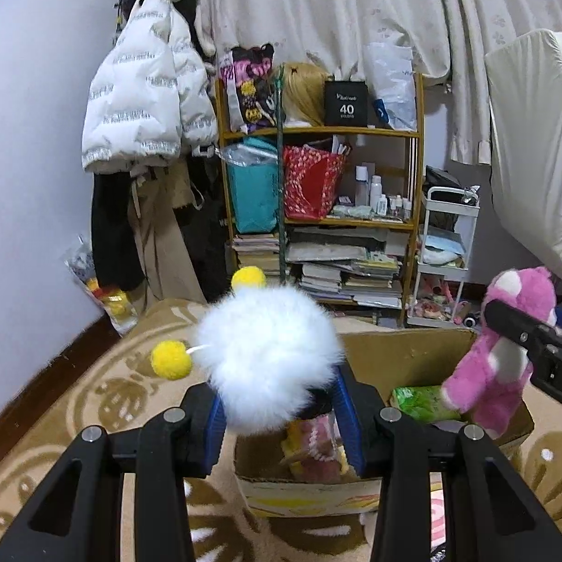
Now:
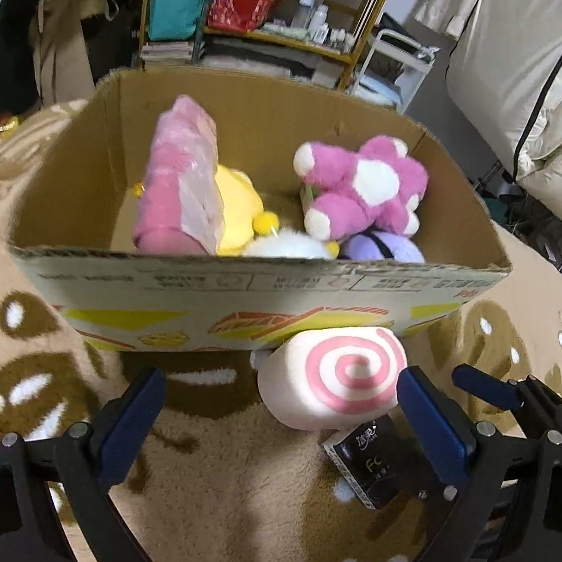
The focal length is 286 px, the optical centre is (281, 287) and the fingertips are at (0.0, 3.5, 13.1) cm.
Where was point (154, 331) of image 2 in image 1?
[304, 507]
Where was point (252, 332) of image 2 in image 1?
[362, 503]
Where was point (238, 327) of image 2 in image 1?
[354, 502]
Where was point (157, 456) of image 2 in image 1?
out of view
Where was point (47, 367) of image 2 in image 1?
[213, 524]
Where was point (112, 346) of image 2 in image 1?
[268, 514]
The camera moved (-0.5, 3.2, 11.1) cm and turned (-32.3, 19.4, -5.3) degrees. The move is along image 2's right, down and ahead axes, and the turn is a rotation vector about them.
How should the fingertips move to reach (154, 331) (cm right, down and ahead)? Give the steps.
In image 1: (304, 507)
Lens distortion: too large to triangulate
Depth by eye ≈ 12.2 cm
Right of the camera ≈ -5.9 cm
Down from the camera ≈ 2.0 cm
Offset = (right, down, depth) - fingertips = (-5.9, 2.0, 12.2) - (0.0, 3.5, 13.1) = (-5.9, -1.5, -0.9) cm
If I closed now, would that point be between the fingertips? no
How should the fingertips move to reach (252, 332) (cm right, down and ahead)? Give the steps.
In image 1: (362, 503)
Lens distortion: too large to triangulate
Depth by eye ≈ 14.2 cm
Right of the camera = (x - centre x) * depth / focal length = (252 - 281) * 14.2 / 286 = -1.4 cm
Down from the camera = (y - centre y) * depth / focal length = (332 - 287) * 14.2 / 286 = 2.2 cm
Offset = (right, down, depth) - fingertips = (-1.4, 2.2, 14.2) - (0.0, 3.5, 13.1) = (-1.4, -1.3, 1.1) cm
If I closed now, would that point be between the fingertips? maybe
